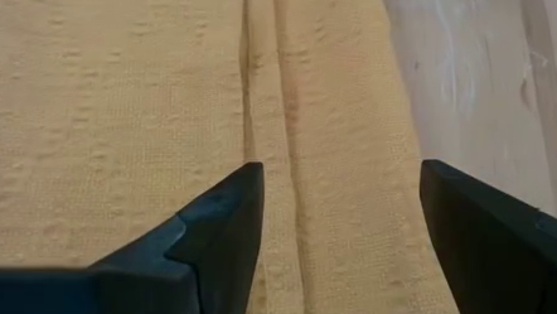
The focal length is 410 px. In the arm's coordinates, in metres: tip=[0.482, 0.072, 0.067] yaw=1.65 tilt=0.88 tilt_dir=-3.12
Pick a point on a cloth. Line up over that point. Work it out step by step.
Cloth: at (148, 64)
Going straight down, the gripper lands at: (318, 243)
Offset right in the picture ≈ -0.081 m
Offset up in the picture ≈ 0.079 m
Picture right, in the arm's axes = (cos(yaw), sin(yaw)) = (cos(1.65), sin(1.65)) = (-0.079, 0.997)
Picture up, in the arm's axes = (-sin(yaw), cos(yaw)) = (-0.997, -0.079)
Move = offset right × picture right + offset up × picture up = -0.081 × (-0.079, 0.997) + 0.079 × (-0.997, -0.079) = (-0.072, -0.087) m
New position = tip + move = (0.482, 0.072) + (-0.072, -0.087) = (0.410, -0.015) m
Length of the move = √((-0.072)² + (-0.087)²) = 0.113 m
Lined up before the move (within 0.02 m)? 0.113 ≥ 0.02, so no
